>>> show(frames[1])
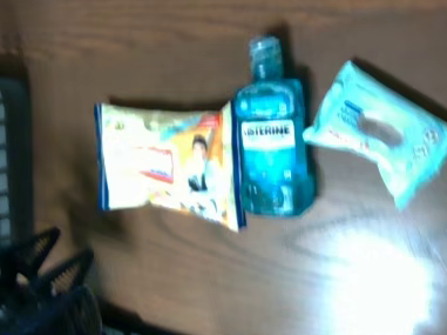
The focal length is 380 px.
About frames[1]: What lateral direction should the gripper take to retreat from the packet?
left
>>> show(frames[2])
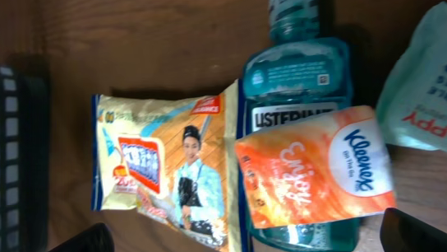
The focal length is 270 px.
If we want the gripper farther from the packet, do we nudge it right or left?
left
